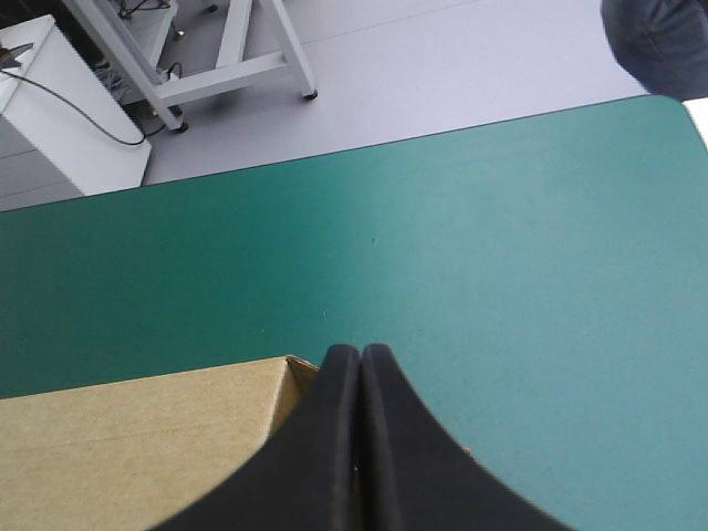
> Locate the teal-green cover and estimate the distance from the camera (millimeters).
(498, 254), 490 mm
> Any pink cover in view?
no
